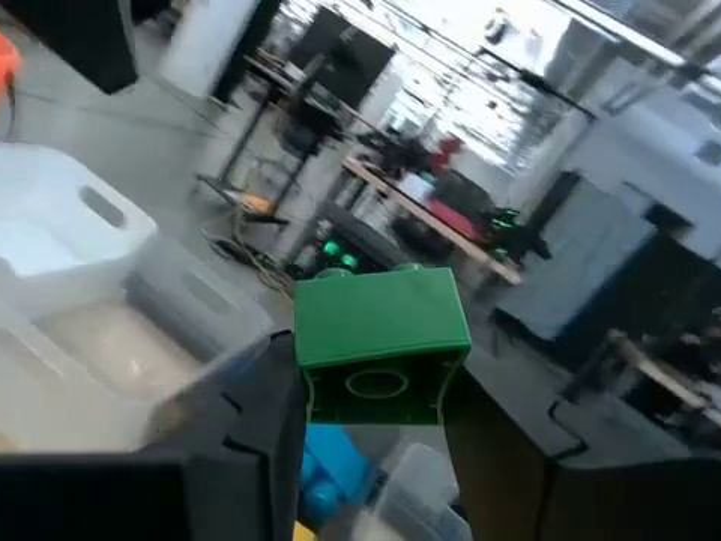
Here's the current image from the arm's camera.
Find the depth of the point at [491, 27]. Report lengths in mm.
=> 4138 mm
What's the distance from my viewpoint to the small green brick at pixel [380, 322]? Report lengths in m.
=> 0.091 m
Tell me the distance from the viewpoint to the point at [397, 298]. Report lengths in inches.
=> 3.7 in
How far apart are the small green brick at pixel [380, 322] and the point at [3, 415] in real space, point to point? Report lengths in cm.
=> 29.8 cm
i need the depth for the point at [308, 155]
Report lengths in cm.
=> 348.8 cm
